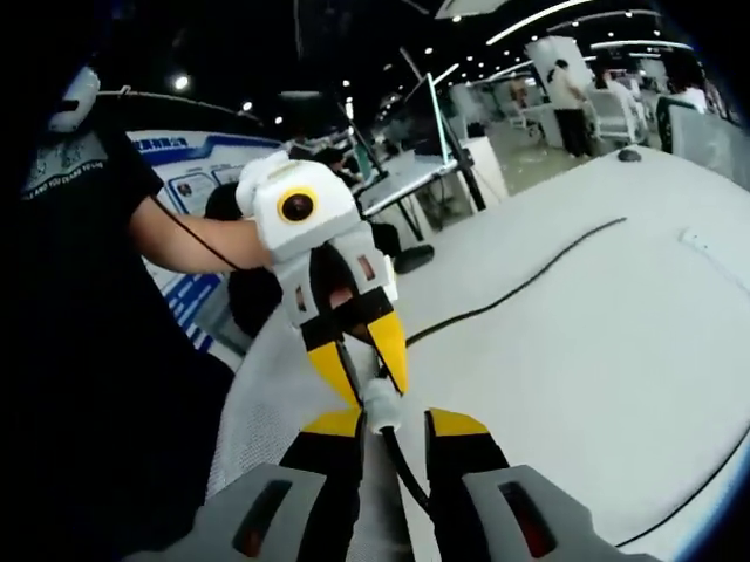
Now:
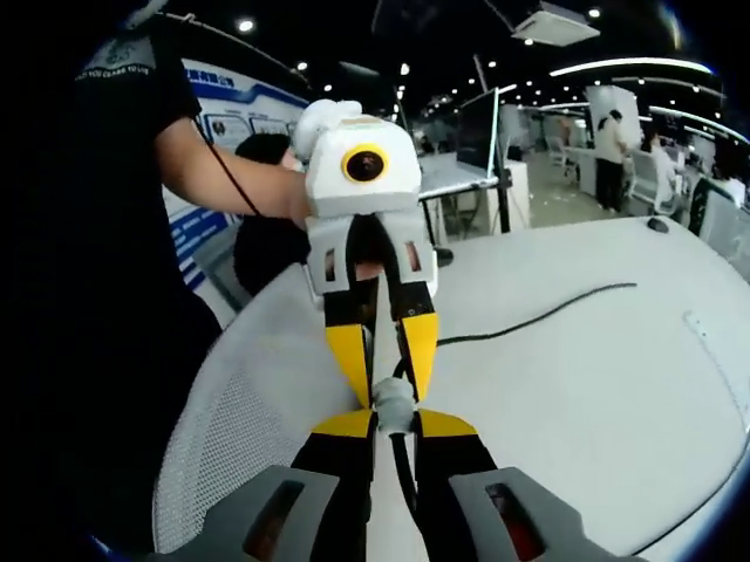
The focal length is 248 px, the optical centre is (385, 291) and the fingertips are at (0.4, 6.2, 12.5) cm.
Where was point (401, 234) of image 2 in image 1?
[352, 252]
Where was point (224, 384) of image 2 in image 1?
[246, 422]
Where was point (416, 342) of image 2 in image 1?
[383, 342]
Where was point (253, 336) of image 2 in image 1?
[262, 373]
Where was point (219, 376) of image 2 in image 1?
[241, 412]
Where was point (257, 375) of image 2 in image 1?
[274, 404]
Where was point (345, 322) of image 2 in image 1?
[322, 343]
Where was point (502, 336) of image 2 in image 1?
[498, 306]
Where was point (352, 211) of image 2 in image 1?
[306, 247]
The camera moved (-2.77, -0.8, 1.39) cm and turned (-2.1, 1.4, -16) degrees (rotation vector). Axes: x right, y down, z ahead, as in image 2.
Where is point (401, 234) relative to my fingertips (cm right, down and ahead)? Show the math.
Match in image 1: (352, 252)
Lens distortion: small
Without the rotation = (352, 252) rotated by (2.1, -1.4, 16) degrees = (359, 234)
Shift in x = 359 − 401 = -42 px
Pixels from centre = 359 − 385 = -26 px
Depth = (focal length × move right − pixels from centre × move ahead) / shift = (248 × (-2.77) − (-26) × 1.39) / (-42) = (-686.96 − (-36.14)) / (-42) = -650.82 / (-42) = 15.5 cm
Right of the camera = (x − centre x) × depth / focal length = (401 − 385) × 15.5 / 248 = 1.0 cm
Down from the camera = (y − centre y) × depth / focal length = (234 − 291) × 15.5 / 248 = -3.6 cm
From the fingertips = (right, down, depth) − fingertips = (1.0, -3.6, 15.5) − (0.4, 6.2, 12.5) = (0.6, -9.8, 3.0) cm
Is that point where the fingertips would close? no
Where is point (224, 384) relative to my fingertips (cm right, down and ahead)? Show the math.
Match in image 1: (246, 422)
Lens distortion: large, but it mostly cancels out here
Without the rotation = (246, 422) rotated by (2.1, -1.4, 16) degrees = (211, 369)
Shift in y = 369 − 384 = -15 px
Pixels from centre = 369 − 291 = 78 px
Depth = (focal length × move down − pixels from centre × move ahead) / shift = (248 × (-0.8) − 78 × 1.39) / (-15) = (-198.4 − 108.42) / (-15) = -306.82 / (-15) = 20.5 cm
Right of the camera ≈ -16.8 cm
Down from the camera ≈ 9.7 cm
From the fingertips = (right, down, depth) − fingertips = (-16.8, 9.7, 20.5) − (0.4, 6.2, 12.5) = (-17.2, 3.5, 8.0) cm
Is that point where the fingertips would close? no
